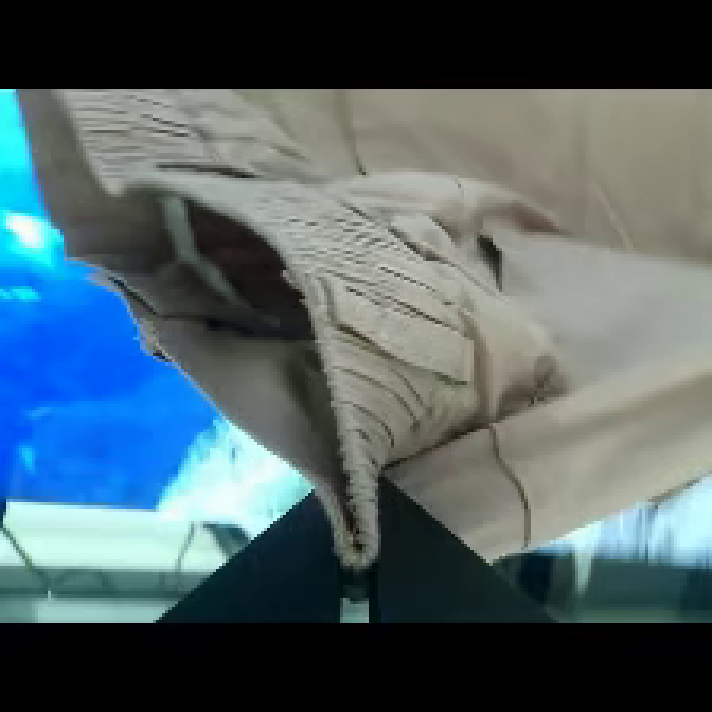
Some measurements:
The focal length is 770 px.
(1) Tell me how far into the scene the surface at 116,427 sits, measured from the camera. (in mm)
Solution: 284 millimeters
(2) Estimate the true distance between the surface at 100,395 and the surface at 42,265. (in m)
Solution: 0.051 meters
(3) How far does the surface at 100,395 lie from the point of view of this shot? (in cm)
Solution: 28.0 centimeters
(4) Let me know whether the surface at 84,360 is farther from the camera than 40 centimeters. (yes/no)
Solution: no
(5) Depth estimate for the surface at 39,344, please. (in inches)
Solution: 10.6 inches
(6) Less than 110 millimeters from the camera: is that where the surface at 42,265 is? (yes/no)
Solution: no
